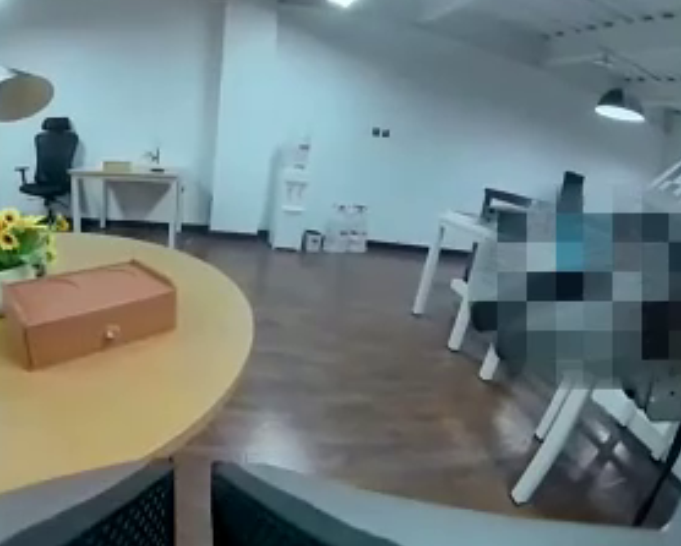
Q1. Which is further off, the spot at pixel (508,410) or the spot at pixel (454,153)? Tell me briefly.
A1. The spot at pixel (454,153), by depth.

Q2. Estimate the real-world distance between the spot at pixel (415,67) and the spot at pixel (454,153). Tell me briefly.
A2. Estimated: 3.9 feet.

Q3. Which is nearest the camera out of the spot at pixel (398,329) and the spot at pixel (415,67)? Answer in a sentence.
A3. That's the spot at pixel (398,329).

Q4. How far is the spot at pixel (508,410) from the spot at pixel (513,62)? Answer in a sentence.
A4. They're about 16.1 feet apart.

Q5. Give the depth of the spot at pixel (265,216) relative to the camera. Answer in a sentence.
A5. The depth is 14.2 feet.

Q6. The spot at pixel (513,62) — depth? Tell me briefly.
A6. 16.3 feet from the camera.

Q7. Depth estimate for the spot at pixel (319,189), please. Answer in a sentence.
A7. That's 14.7 feet.

